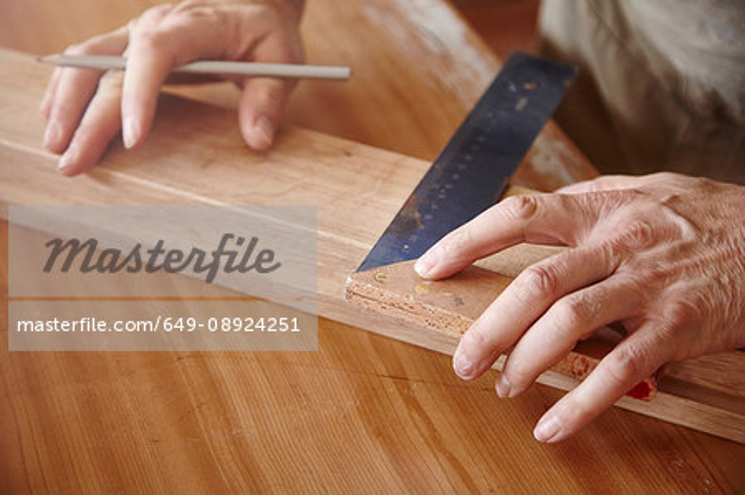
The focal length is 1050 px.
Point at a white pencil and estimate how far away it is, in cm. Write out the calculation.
Position in the image: (212, 67)
Edge pixels: (40, 60), (348, 73)
Size in the image = sqrt((348 - 40)^2 + (73 - 60)^2) = 308 px
True size: about 16.4 cm
Distance = focal length * true size / size in the image = 1050 * 16.4 / 308 = 55.9 cm
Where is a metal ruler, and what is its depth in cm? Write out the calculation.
Position in the image: (475, 158)
Edge pixels: (363, 270), (557, 63)
Size in the image = sqrt((557 - 363)^2 + (270 - 63)^2) = 284 px
True size: about 14.3 cm
Distance = focal length * true size / size in the image = 1050 * 14.3 / 284 = 52.9 cm
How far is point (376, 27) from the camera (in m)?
0.69
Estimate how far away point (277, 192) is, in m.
0.51
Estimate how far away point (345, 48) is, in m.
0.67
